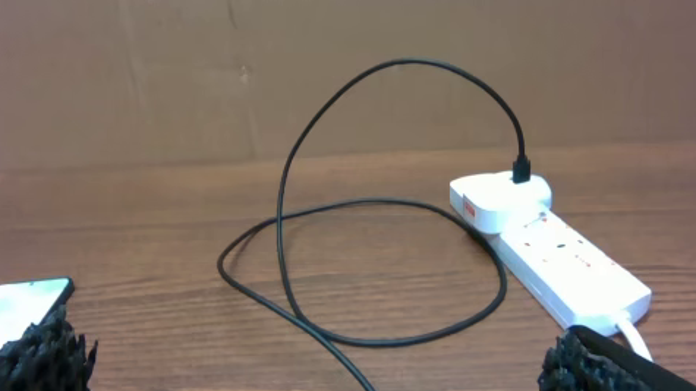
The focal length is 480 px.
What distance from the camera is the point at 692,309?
1.120ft

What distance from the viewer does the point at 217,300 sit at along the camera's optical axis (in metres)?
0.39

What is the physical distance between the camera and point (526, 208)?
15.36 inches

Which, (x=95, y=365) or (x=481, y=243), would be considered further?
(x=481, y=243)

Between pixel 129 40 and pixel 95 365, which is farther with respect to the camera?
pixel 129 40

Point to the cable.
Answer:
(348, 337)

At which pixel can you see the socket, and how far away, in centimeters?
(553, 252), 36.9 centimeters

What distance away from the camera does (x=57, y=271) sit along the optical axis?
44.6 cm

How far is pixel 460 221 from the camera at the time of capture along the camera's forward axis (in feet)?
1.51

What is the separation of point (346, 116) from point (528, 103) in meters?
0.23

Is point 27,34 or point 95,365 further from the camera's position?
point 27,34

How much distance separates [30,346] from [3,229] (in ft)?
1.86

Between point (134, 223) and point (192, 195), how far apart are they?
76 mm

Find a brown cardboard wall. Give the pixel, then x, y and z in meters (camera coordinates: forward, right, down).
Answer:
(302, 31), at (0.566, -0.055, -0.199)

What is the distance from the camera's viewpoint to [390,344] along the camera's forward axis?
334 millimetres

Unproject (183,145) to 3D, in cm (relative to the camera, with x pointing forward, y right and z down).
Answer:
(64.6, -22.7, -6.9)

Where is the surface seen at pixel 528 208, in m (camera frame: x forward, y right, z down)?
(0.390, 0.145, 0.010)

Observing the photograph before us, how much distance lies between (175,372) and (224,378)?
0.122ft

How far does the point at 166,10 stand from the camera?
56.3 cm

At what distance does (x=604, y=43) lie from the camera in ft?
1.80
